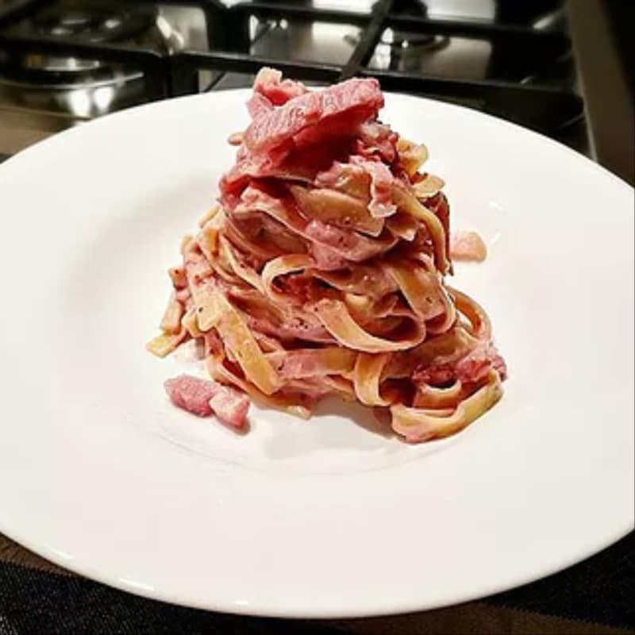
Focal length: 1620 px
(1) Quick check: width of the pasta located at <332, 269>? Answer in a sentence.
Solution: I'd say 13.0 cm.
